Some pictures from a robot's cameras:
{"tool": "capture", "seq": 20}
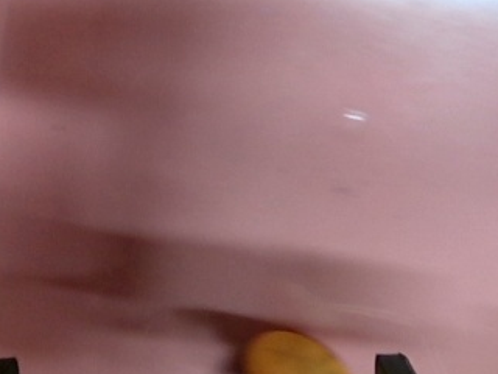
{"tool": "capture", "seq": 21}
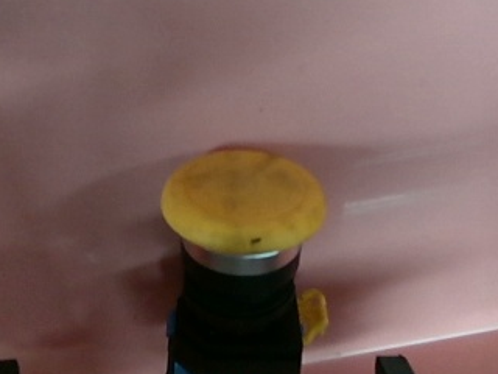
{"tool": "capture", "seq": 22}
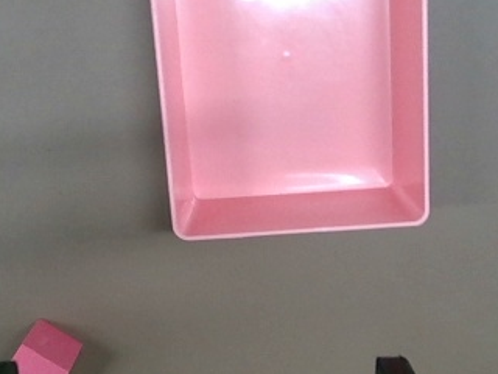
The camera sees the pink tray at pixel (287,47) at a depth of 62.1cm.
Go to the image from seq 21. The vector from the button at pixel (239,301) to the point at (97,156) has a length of 5.5cm.
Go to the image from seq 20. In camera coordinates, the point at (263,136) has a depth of 17.6cm.
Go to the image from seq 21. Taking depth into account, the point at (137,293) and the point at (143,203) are 3.2cm apart.
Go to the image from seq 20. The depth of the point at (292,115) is 17.3cm.
